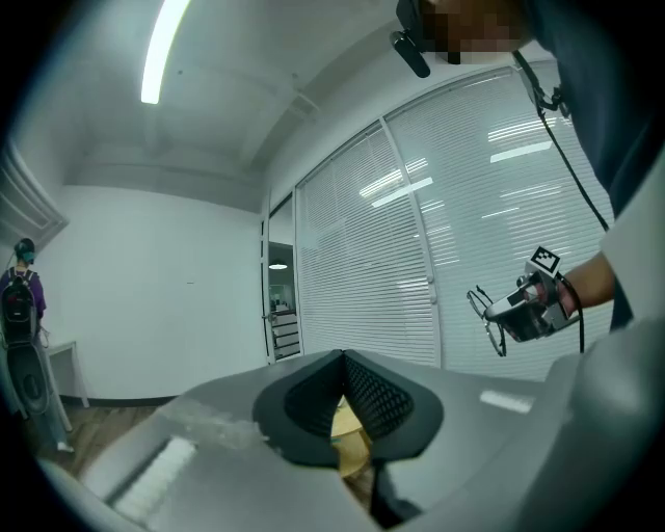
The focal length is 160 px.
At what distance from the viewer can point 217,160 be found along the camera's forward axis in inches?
74.79

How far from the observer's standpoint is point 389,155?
0.866 meters

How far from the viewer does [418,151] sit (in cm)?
73.8

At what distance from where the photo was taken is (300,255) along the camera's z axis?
1.467 metres

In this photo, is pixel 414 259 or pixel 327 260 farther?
pixel 327 260

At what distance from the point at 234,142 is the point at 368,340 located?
9.903 ft

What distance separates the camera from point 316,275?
1.301 m

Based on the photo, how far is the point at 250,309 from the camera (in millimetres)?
1958

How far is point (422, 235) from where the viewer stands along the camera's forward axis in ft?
2.412

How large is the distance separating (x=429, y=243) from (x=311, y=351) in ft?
4.135

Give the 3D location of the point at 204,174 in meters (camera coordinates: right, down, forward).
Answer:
(-1.938, -1.374, 1.740)

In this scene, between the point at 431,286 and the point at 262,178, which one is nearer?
the point at 431,286

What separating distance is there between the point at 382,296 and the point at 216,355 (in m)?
2.045

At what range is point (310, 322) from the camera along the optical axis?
1.324 m

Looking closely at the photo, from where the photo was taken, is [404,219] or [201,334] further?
[201,334]

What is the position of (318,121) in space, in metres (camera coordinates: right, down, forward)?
(-0.175, -1.621, 1.377)

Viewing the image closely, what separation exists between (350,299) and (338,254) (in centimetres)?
34.5
